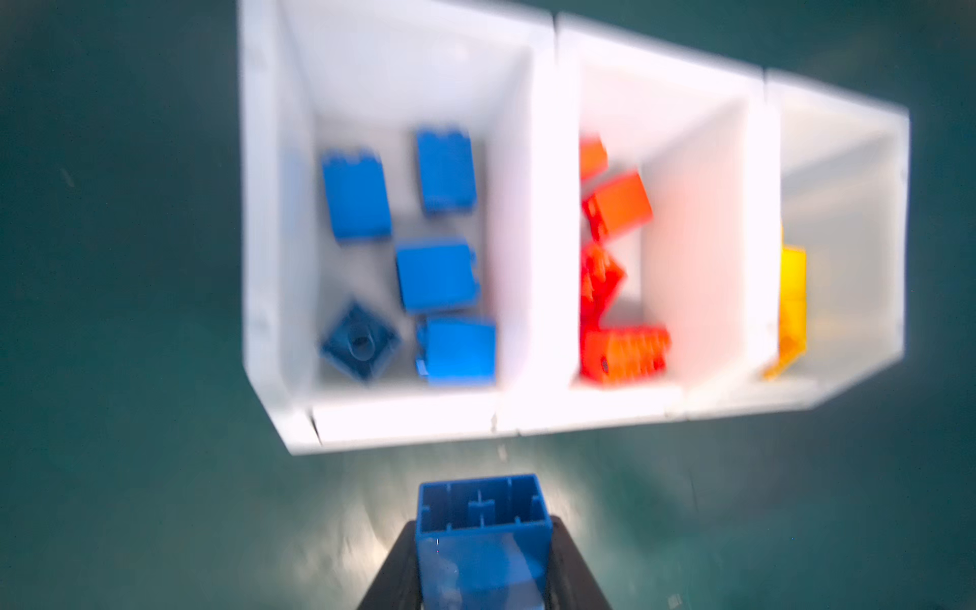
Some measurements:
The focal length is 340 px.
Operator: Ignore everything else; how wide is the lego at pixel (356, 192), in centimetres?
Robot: 3.2 centimetres
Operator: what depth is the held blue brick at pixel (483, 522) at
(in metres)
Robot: 0.086 metres
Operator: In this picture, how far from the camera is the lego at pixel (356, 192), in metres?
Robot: 0.187 metres
